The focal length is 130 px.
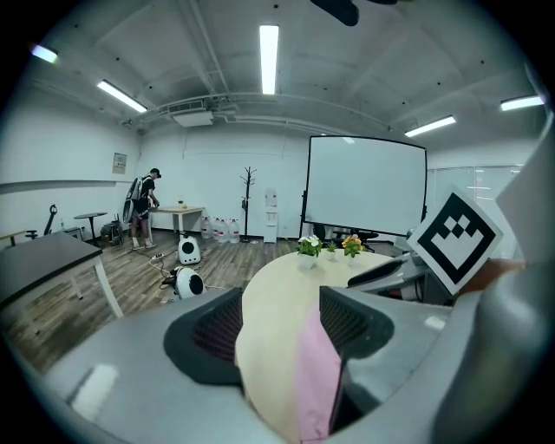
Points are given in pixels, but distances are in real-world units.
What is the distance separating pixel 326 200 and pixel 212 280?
1593 mm

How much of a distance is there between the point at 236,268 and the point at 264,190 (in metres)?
1.895

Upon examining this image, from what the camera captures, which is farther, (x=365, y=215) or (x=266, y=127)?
(x=266, y=127)

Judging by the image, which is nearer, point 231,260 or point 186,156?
point 231,260

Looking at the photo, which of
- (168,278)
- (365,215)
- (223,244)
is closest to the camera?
(168,278)

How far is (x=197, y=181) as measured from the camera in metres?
2.880

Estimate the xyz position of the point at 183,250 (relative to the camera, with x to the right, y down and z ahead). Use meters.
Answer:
(-1.390, 0.372, 1.639)

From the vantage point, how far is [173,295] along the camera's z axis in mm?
846

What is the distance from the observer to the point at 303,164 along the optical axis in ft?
9.863

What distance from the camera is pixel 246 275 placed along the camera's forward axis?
5.463 ft

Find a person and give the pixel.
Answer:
[143,208]

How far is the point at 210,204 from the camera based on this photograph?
2973mm

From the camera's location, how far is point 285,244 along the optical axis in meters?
3.003

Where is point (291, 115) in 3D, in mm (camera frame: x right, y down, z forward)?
(308, -2664, 2649)

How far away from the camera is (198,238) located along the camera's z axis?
9.226ft

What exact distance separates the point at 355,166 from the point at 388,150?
37.1 cm

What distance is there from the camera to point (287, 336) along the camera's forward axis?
0.234 metres

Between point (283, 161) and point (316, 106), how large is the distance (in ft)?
5.450
